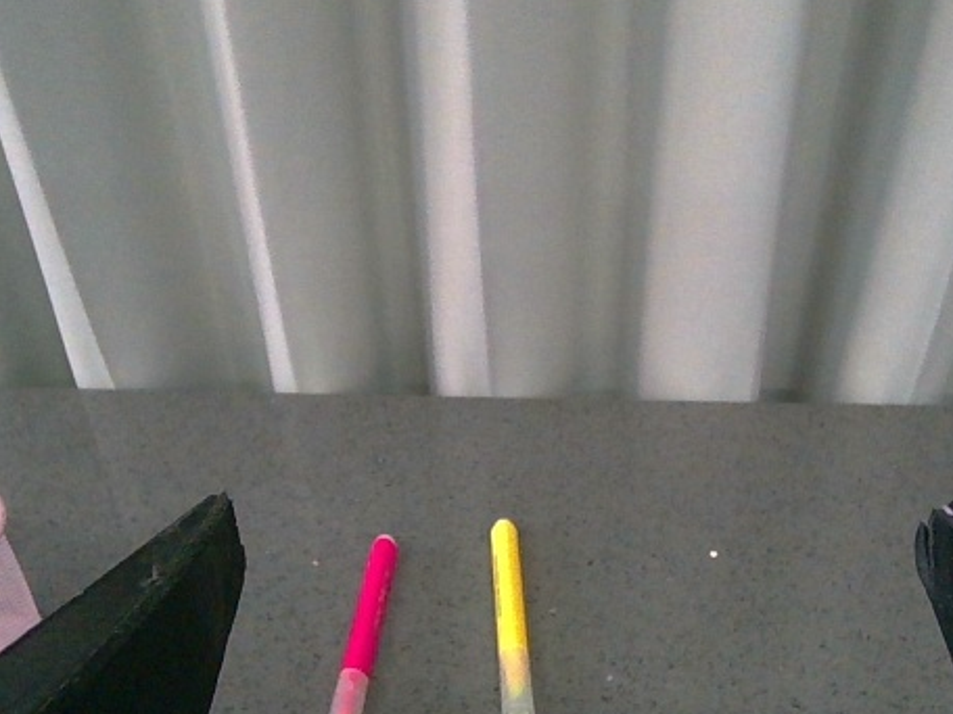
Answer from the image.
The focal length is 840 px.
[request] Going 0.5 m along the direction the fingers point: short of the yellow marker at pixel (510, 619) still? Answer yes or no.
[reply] no
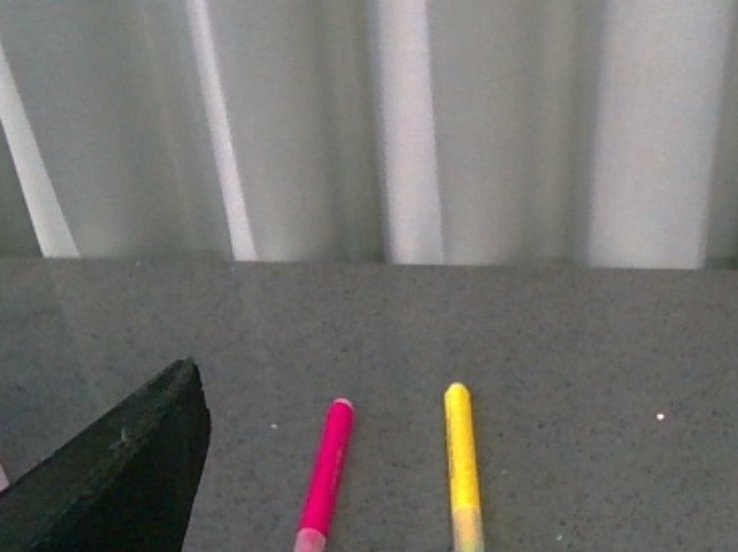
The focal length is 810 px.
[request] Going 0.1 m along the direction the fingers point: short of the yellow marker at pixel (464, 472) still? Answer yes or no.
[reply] yes
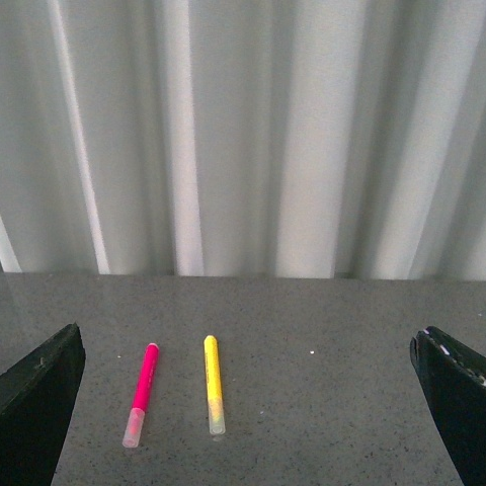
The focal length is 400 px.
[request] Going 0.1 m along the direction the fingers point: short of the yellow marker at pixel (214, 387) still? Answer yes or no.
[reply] yes
